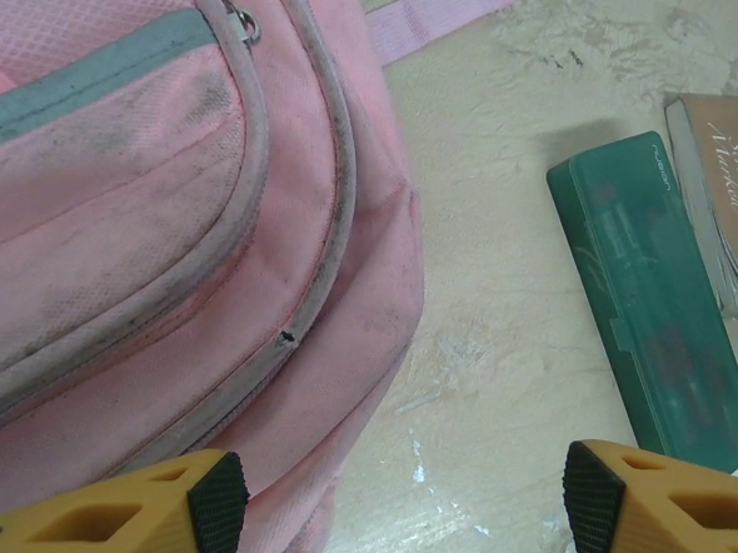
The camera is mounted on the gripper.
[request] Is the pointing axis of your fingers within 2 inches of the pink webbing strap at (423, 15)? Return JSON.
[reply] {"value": false}
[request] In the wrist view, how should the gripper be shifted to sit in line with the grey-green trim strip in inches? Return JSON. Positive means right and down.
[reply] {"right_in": -2.6, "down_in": -2.7}
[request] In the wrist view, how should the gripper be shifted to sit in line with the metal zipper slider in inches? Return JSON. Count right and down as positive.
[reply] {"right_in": -1.7, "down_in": -3.1}
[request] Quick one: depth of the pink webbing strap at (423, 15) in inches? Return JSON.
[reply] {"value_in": 9.7}
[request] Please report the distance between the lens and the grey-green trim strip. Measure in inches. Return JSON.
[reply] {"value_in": 4.3}
